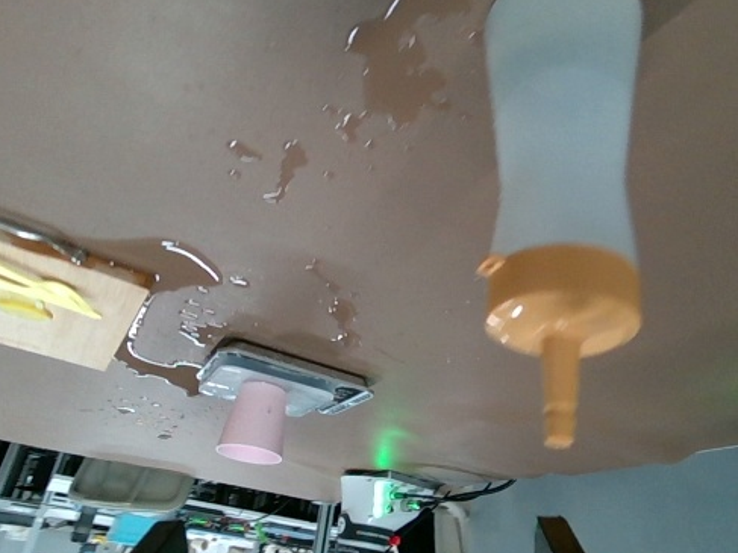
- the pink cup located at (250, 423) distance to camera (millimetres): 664
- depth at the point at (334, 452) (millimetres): 1200
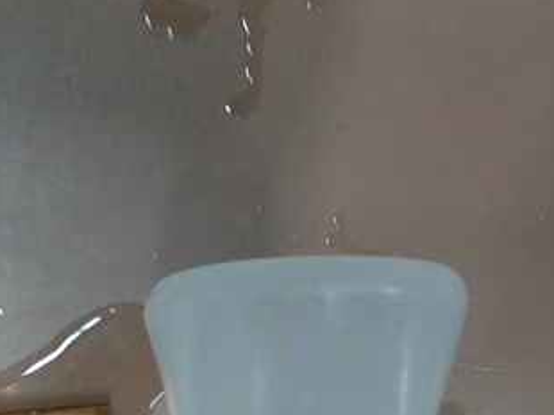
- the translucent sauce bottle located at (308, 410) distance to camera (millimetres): 123
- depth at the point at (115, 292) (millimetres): 367
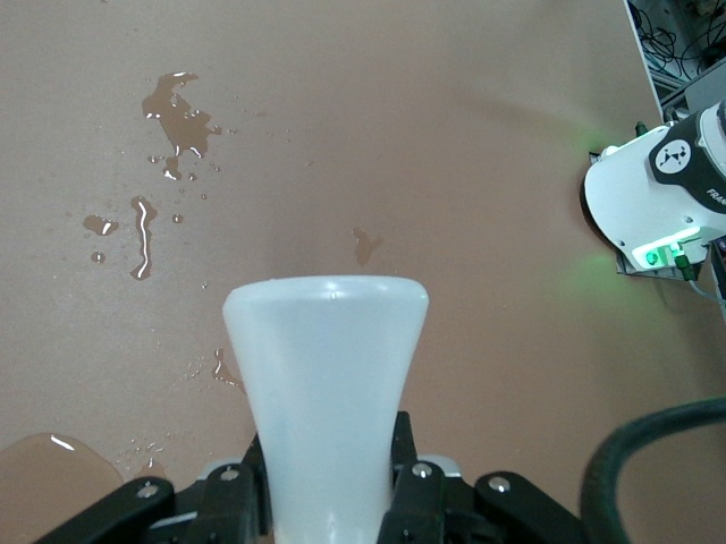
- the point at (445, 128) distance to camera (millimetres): 532
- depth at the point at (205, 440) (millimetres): 330
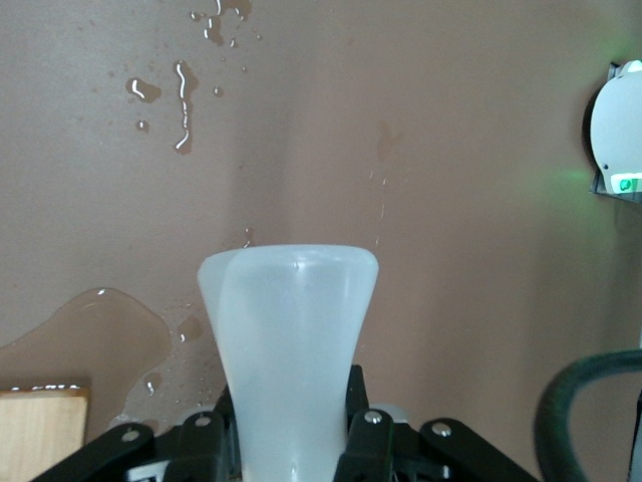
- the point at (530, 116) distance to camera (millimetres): 490
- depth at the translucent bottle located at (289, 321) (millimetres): 122
